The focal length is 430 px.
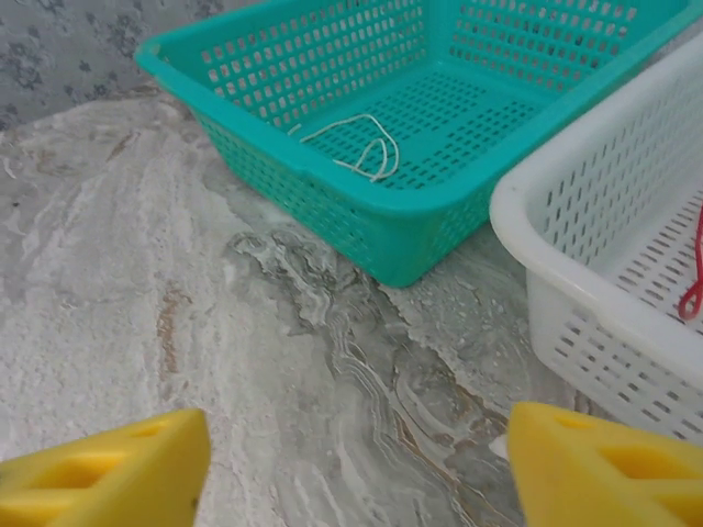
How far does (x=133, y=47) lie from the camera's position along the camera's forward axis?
52.5 cm

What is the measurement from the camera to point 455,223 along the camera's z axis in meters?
0.242

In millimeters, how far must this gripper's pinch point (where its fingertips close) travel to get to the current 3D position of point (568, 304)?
113

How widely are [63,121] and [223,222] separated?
258 millimetres

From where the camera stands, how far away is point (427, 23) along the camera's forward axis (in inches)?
18.02

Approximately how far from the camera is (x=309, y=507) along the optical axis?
0.629ft

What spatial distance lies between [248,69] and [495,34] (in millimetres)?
258

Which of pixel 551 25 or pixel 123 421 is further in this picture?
pixel 551 25

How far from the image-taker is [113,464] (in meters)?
0.070

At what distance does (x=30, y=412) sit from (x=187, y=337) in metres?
0.087

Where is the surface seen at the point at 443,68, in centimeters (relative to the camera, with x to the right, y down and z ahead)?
(10.0, -21.8, 47.5)

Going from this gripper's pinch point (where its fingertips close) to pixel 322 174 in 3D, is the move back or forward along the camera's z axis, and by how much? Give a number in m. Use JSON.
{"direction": "forward", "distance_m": 0.093}

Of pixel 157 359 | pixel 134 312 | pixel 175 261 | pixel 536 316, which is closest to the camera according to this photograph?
pixel 536 316

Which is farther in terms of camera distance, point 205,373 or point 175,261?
point 175,261

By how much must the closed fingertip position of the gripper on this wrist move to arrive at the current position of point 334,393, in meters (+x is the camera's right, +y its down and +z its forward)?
(-0.011, 0.034, 0.135)

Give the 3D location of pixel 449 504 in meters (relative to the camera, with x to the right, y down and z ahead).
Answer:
(0.043, 0.108, 0.191)

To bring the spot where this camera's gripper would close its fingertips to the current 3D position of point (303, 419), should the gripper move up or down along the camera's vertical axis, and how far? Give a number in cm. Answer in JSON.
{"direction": "down", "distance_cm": 4.5}

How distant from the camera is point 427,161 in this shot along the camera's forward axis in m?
0.362

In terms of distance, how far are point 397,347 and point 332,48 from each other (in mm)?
290

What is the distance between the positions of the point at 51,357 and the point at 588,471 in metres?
0.283

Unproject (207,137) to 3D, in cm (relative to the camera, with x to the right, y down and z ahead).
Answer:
(-13.8, -12.0, 40.4)

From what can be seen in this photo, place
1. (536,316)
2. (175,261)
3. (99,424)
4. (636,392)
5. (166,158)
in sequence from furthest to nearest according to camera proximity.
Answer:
(166,158), (175,261), (99,424), (536,316), (636,392)

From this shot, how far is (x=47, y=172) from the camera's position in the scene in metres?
0.376

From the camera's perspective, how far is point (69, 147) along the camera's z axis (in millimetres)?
402

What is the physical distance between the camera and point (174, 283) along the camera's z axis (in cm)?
28.4

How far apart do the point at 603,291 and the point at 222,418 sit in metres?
0.185

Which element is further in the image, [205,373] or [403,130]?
[403,130]
